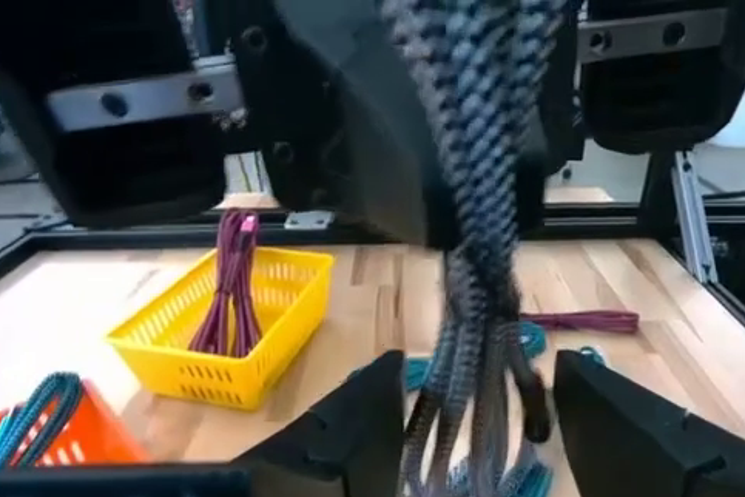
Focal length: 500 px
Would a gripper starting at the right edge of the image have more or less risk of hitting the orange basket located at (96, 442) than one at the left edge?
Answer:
less
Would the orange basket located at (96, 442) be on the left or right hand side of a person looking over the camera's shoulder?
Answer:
left
